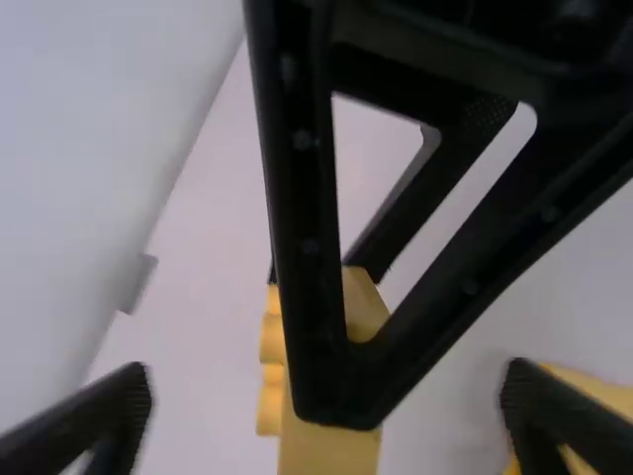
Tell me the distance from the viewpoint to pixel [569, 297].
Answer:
21.9 cm.
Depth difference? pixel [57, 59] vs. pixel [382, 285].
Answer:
7.8 cm.
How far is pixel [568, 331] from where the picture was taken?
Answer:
21.3 cm.
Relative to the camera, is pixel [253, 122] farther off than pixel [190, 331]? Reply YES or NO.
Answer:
YES.
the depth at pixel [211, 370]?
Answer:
32.2 cm.
